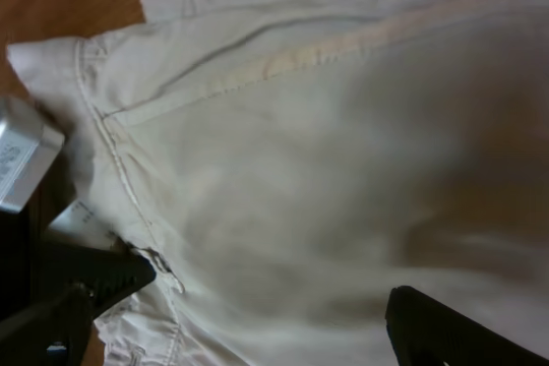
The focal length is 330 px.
Operator: If the camera rolled a full turn around its lens axis, which side of the image would the white labelled block located at (8,153) be on, right or left?
Robot: left
Operator: Which way must the camera pan, right or left, for the white labelled block located at (8,153) to leave the frame without ever passing the middle?
Robot: right
